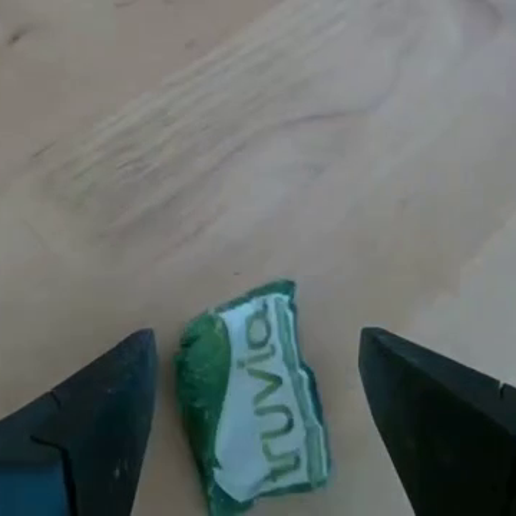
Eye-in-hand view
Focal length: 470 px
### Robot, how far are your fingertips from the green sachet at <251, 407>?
about 16 millimeters

